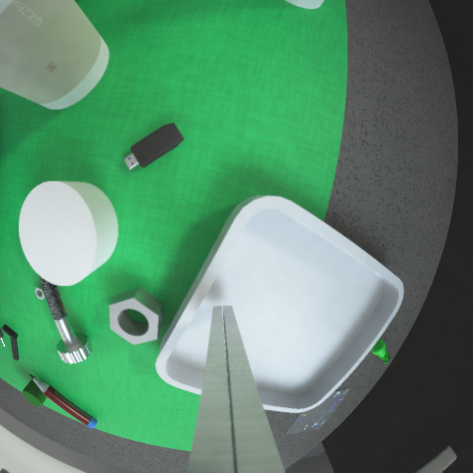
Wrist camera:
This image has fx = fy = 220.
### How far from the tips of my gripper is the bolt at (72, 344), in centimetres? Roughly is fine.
About 11 cm straight-line.

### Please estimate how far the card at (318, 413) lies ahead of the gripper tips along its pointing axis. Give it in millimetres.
11 mm.

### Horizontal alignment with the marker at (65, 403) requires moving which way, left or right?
The marker at (65, 403)? left.

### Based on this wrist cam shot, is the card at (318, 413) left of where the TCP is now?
No.

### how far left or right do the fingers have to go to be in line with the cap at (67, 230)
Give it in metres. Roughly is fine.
0.08 m to the left.

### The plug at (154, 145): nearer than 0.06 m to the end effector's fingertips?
No.

